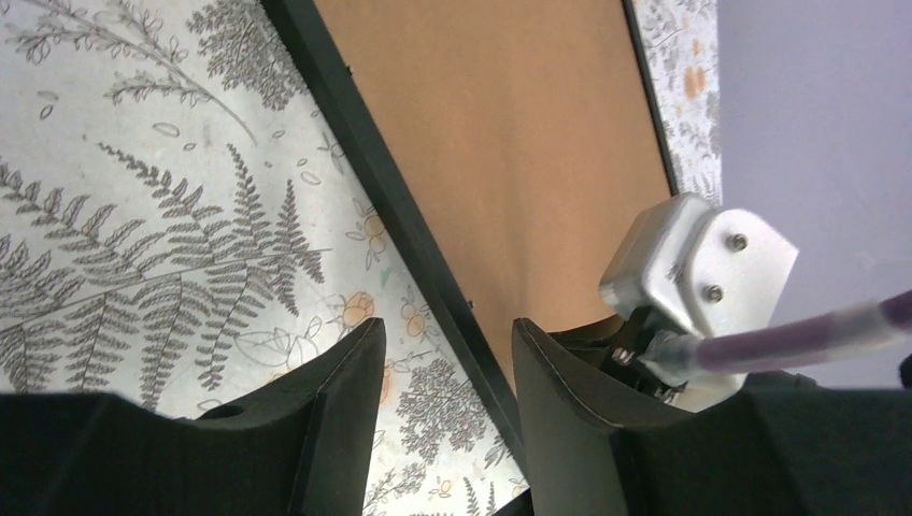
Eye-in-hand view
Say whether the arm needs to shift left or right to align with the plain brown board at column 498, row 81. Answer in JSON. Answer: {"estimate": "right"}
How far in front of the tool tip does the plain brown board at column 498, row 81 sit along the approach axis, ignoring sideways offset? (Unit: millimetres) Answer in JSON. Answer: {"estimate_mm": 196}
